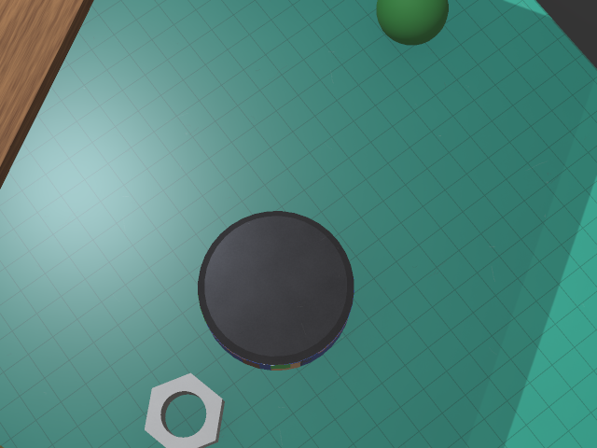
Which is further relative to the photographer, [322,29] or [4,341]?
[322,29]

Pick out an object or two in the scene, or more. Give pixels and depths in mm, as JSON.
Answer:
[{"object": "nut", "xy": [164, 399], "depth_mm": 541}]

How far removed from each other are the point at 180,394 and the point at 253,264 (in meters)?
0.083

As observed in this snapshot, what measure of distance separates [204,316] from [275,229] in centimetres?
6.1

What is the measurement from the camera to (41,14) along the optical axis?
0.603 m

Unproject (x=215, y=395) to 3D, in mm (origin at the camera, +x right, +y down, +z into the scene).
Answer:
(-44, 92, 542)

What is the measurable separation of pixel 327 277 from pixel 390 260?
0.177 feet

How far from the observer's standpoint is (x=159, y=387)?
54.2cm

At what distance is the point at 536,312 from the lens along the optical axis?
0.575 metres

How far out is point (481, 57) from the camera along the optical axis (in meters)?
0.614

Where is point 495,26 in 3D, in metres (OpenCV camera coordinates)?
(0.121, -0.121, 0.619)

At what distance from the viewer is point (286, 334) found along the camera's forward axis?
1.757 ft

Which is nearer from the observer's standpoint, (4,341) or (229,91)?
(4,341)

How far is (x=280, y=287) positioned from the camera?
1.778 ft

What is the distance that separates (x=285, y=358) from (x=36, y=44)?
241mm

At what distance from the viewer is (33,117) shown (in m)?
0.598

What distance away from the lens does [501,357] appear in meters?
0.568
